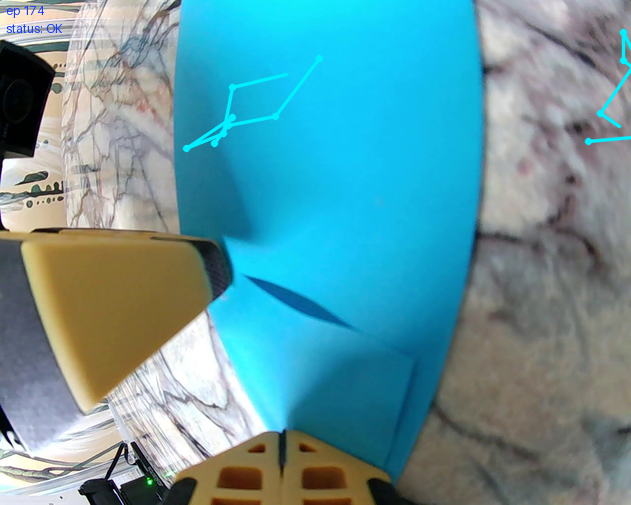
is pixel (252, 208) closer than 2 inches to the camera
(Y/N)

N

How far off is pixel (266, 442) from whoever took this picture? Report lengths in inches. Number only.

3.0

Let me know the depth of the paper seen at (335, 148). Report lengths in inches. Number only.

2.3

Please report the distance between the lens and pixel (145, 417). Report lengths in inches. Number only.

10.9

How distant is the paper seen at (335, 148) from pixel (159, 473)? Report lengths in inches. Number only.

18.9

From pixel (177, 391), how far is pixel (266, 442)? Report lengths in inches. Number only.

4.3

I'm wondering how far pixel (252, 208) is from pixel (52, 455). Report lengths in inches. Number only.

33.8

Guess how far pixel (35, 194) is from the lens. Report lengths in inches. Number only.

17.8

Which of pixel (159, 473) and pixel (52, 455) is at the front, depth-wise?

pixel (159, 473)

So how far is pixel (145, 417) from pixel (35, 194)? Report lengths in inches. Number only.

17.6

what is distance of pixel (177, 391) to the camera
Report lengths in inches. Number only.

6.5

